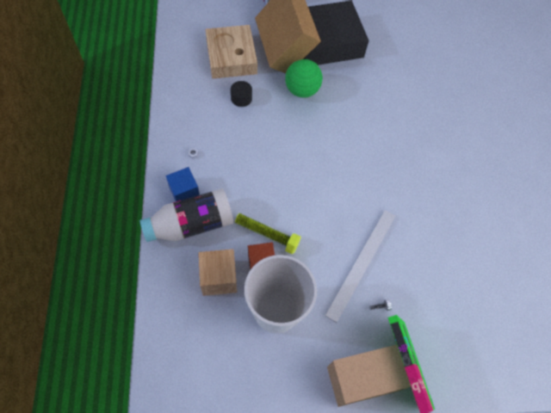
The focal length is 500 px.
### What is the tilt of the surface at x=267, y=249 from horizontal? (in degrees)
About 0°

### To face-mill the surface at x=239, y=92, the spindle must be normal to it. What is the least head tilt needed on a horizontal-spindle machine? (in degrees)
About 89°

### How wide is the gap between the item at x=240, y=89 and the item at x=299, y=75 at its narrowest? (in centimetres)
About 5 centimetres

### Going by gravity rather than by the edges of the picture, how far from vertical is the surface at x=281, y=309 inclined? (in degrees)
About 90°

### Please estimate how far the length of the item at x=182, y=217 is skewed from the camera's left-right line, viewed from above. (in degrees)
About 20°

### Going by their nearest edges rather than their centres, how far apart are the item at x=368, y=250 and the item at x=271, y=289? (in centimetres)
About 3 centimetres

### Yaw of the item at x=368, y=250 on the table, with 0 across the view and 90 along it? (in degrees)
About 59°

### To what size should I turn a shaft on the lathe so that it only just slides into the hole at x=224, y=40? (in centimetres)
About 3 centimetres

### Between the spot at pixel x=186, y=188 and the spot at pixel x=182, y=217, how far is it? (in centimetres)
About 5 centimetres

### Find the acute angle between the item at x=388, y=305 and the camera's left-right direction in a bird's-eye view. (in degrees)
About 10°

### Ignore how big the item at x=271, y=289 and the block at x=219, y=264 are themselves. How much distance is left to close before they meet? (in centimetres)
About 2 centimetres

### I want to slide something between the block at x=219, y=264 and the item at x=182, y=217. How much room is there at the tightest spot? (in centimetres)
About 3 centimetres

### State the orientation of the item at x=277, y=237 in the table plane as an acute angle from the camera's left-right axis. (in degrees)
About 26°

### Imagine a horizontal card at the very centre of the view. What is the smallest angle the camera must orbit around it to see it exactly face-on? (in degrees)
About 26°

